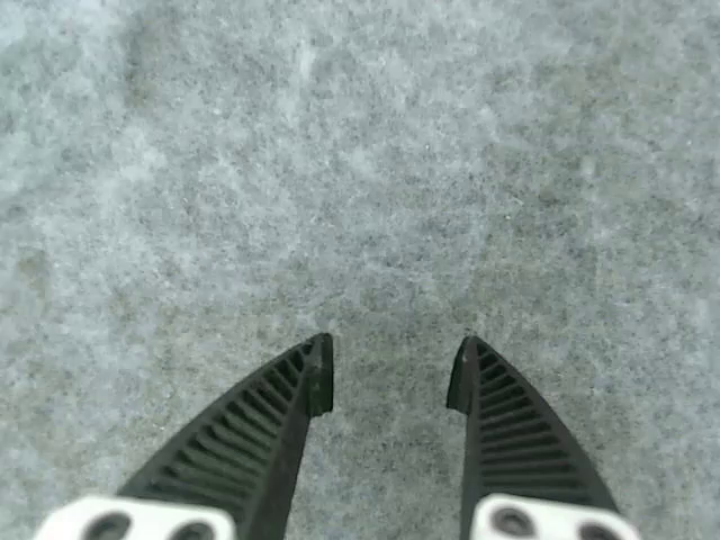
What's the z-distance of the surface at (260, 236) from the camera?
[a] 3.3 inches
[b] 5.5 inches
b
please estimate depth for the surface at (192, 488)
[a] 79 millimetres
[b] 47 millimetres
a
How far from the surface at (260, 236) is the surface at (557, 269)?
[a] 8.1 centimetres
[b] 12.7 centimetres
a
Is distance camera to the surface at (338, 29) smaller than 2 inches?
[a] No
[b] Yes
a
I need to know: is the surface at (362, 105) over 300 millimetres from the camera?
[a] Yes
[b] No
b
